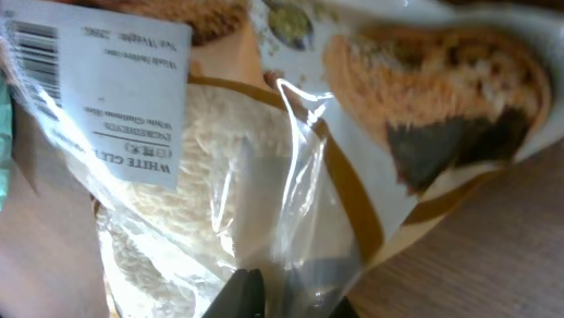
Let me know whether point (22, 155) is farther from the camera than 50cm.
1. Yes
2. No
2.
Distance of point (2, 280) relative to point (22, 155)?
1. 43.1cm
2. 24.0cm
2.
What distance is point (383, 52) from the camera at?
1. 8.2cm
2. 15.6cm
1.
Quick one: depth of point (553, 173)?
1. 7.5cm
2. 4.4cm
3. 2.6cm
1.
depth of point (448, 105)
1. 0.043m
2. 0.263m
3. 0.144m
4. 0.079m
4.
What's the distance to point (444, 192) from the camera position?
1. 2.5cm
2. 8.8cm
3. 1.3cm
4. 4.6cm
2.
